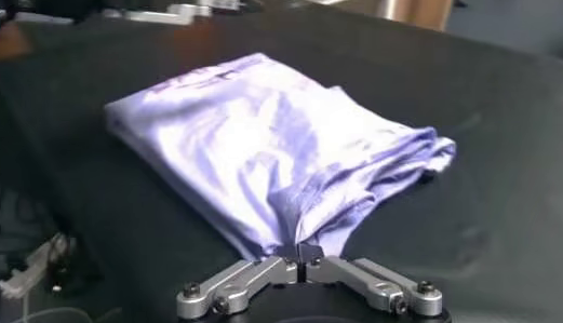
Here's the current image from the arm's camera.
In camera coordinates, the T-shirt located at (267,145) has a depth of 30 cm.
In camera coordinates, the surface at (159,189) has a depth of 30 cm.
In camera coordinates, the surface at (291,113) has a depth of 33 cm.
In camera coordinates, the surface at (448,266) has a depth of 23 cm.
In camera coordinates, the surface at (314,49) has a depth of 56 cm.
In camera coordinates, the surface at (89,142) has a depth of 37 cm.
